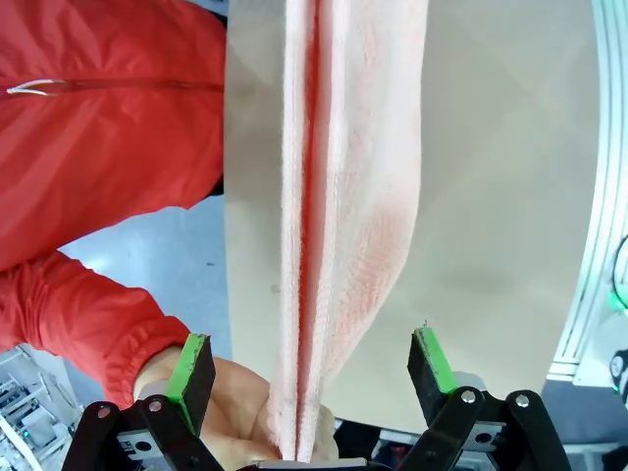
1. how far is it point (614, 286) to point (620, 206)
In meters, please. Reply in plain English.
In the real scene, point (614, 286) and point (620, 206) are separated by 0.159 m, point to point.
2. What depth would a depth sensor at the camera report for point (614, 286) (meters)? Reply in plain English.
The camera is separated from point (614, 286) by 0.521 m.
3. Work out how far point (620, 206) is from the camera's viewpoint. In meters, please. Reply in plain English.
The scene depth at point (620, 206) is 0.492 m.
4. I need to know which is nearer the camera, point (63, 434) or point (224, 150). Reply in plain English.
Between point (63, 434) and point (224, 150), the one that comes first in depth is point (224, 150).
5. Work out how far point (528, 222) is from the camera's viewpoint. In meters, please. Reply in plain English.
Point (528, 222) is at a depth of 0.450 m.
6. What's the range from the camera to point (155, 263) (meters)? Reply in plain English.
The distance between the camera and point (155, 263) comes out to 1.934 m.
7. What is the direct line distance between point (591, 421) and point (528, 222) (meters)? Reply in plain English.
The distance from point (591, 421) to point (528, 222) is 1.812 m.
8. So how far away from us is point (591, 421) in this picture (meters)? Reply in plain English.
Point (591, 421) has a depth from the camera of 1.329 m.
